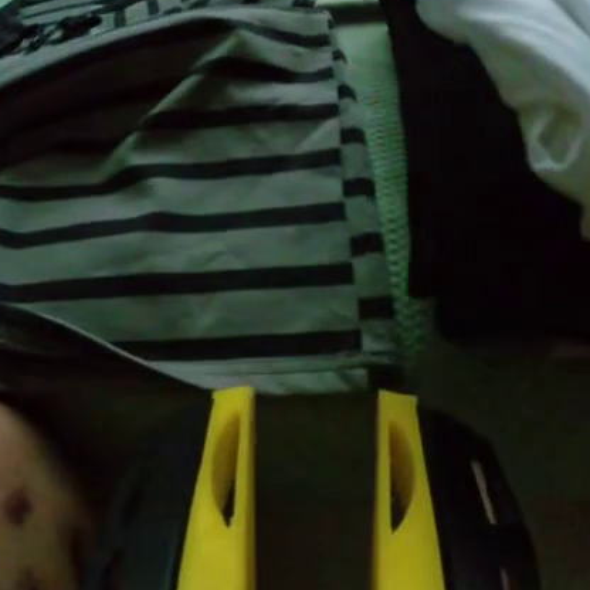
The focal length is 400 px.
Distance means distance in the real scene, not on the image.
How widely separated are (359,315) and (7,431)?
19.9 centimetres

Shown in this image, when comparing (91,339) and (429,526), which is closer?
(429,526)

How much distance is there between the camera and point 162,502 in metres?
0.07

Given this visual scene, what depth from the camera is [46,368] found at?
192mm

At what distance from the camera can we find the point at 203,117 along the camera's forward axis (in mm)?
234

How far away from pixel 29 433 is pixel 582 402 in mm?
324

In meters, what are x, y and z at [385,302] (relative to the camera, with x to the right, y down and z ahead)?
(0.045, 0.003, 0.200)

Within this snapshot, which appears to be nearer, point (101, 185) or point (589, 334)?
point (589, 334)

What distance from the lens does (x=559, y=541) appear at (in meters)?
0.55

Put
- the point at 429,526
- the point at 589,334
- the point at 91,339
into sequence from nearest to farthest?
the point at 429,526
the point at 589,334
the point at 91,339

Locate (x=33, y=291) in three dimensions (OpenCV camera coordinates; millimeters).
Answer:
(-142, -10, 196)

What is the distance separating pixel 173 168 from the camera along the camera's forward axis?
0.22m

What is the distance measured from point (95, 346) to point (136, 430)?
5.5cm

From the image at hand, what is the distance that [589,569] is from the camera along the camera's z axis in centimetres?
51.3

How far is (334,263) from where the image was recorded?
0.20m

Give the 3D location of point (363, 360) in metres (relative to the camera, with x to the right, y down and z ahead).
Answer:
(0.033, 0.031, 0.189)

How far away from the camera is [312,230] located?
8.25 inches

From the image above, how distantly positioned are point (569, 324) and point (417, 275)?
2.63 inches

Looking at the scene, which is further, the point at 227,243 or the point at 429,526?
the point at 227,243

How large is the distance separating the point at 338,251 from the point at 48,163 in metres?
0.20

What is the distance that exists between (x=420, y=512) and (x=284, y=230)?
0.16 m

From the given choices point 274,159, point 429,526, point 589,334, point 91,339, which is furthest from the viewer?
point 274,159

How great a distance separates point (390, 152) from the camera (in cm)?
25.8
